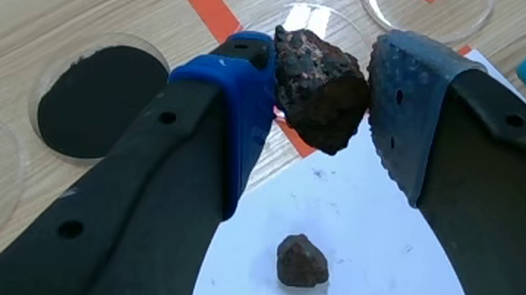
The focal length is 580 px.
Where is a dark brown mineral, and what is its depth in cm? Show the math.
Pixel: (301, 260)
Endpoints: (303, 235), (303, 286)
Span in pixels = 286 - 235 = 51 px
Real span ≈ 2.5 cm
Distance from the camera = focal length × real span / span in pixels = 580 × 2.5 / 51 = 28.4 cm
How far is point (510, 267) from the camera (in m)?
0.095
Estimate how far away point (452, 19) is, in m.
0.388
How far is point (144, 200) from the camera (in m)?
0.083
